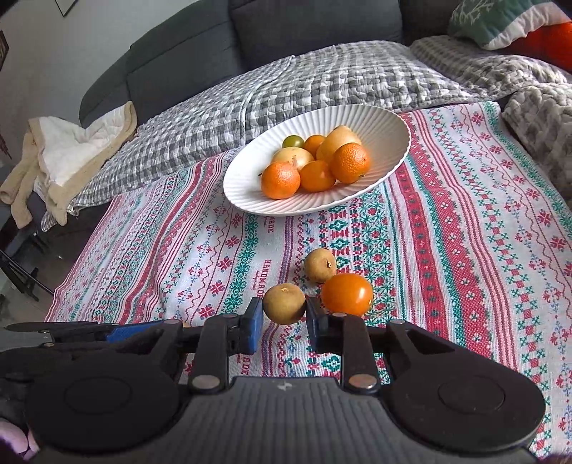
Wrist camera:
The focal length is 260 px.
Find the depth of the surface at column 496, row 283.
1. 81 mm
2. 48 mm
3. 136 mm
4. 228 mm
3

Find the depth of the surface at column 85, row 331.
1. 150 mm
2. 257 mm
1

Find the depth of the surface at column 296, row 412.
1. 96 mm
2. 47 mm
2

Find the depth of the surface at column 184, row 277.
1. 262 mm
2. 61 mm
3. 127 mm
1

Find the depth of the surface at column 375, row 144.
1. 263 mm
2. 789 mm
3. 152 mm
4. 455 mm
1

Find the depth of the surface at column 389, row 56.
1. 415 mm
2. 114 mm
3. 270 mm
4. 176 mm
1

